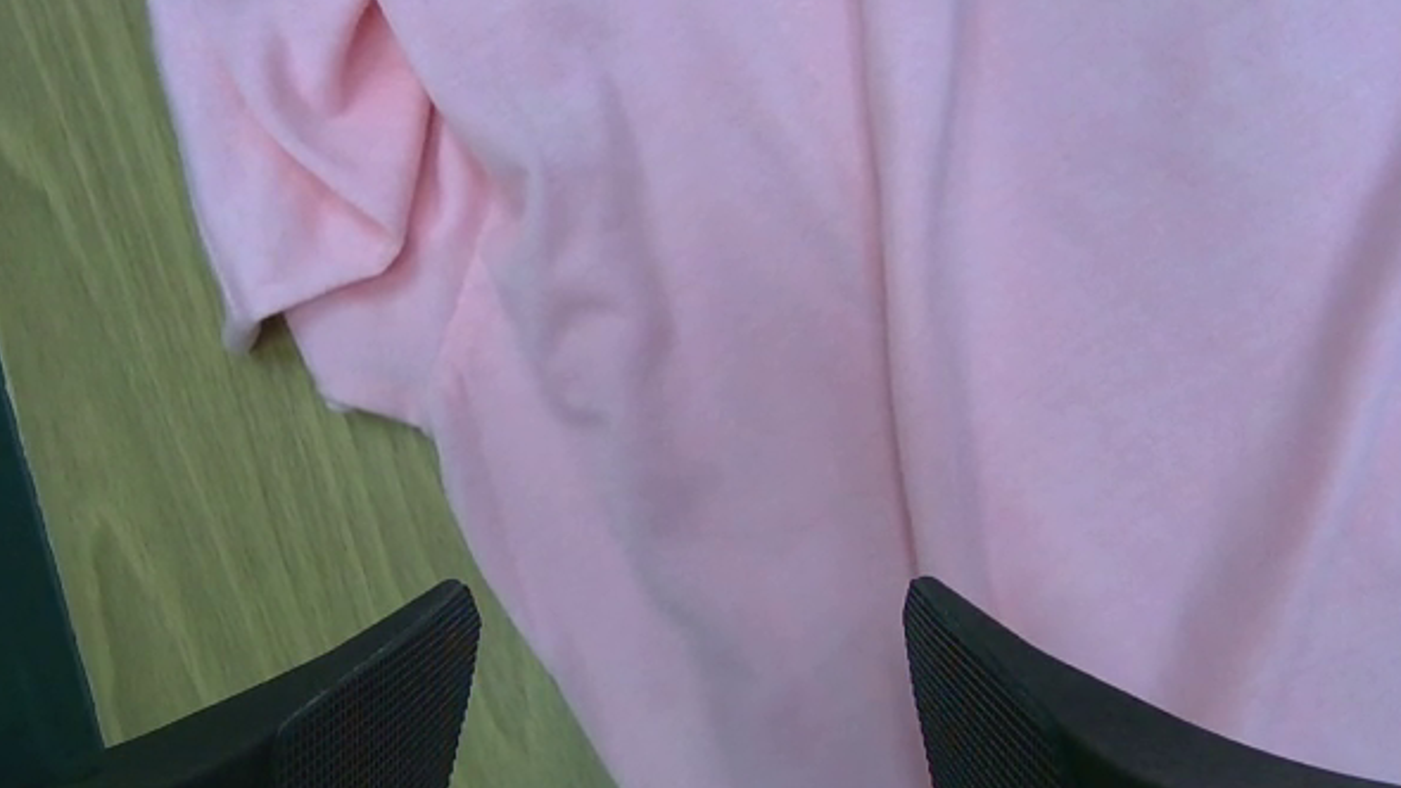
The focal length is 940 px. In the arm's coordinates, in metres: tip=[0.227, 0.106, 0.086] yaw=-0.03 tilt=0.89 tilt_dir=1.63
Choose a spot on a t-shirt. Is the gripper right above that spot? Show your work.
T-shirt: pixel (801, 259)
Going straight down, the gripper lands at: (735, 565)
Error right in the picture ~ 0.016 m
Error up in the picture ~ 0.071 m
Picture right, in the arm's axes = (cos(yaw), sin(yaw)) = (cos(-0.03), sin(-0.03)) = (1.000, -0.030)
Picture up, in the arm's axes = (-sin(yaw), cos(yaw)) = (0.030, 1.000)
Move = error right * picture right + error up * picture up = 0.016 * (1.000, -0.030) + 0.071 * (0.030, 1.000) = (0.018, 0.071) m
New position = tip + move = (0.227, 0.106) + (0.018, 0.071) = (0.245, 0.177) m
Distance to move = sqrt(0.018**2 + 0.071**2) = 0.073 m
Lined up (within 0.02 m)? 0.073 >= 0.02, so no
